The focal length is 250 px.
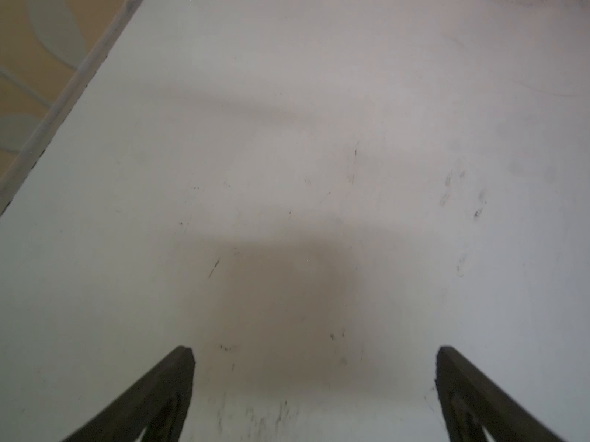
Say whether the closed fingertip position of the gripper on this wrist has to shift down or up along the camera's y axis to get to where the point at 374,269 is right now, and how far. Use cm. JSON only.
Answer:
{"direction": "up", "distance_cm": 2.2}

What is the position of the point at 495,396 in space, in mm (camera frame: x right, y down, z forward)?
(56, 45, 64)

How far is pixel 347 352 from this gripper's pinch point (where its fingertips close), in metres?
0.054

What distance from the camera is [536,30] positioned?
9.04 inches

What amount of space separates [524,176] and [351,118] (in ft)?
0.453

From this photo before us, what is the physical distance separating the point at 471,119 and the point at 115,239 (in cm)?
27.8

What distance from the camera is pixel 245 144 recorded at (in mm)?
192

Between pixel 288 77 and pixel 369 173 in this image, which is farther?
pixel 288 77

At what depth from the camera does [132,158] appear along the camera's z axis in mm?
190

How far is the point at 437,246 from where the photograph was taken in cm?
15.7

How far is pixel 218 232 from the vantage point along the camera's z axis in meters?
0.168

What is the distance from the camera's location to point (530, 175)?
6.83 inches

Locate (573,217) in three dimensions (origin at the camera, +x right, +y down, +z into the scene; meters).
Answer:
(0.201, -0.002, 0.160)

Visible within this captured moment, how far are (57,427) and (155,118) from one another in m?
0.186

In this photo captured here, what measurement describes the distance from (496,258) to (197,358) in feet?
0.637

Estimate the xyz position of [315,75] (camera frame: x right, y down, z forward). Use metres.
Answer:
(0.019, -0.119, 0.215)

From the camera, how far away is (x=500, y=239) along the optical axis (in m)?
0.157

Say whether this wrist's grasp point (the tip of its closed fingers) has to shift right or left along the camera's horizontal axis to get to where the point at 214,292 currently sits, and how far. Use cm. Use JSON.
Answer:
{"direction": "left", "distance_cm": 5.5}

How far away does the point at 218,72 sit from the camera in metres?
0.219

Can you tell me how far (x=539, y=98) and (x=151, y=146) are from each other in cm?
32.6

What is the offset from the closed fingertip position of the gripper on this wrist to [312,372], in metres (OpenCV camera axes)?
(0.003, 0.028, 0.043)

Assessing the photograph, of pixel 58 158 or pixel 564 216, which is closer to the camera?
pixel 564 216

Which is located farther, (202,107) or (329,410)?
(202,107)

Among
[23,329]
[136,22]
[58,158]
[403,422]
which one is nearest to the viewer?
[403,422]

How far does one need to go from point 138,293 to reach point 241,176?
0.304ft

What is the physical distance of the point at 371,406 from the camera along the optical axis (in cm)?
13.0

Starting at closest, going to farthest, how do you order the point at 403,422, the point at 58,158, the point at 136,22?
the point at 403,422
the point at 58,158
the point at 136,22
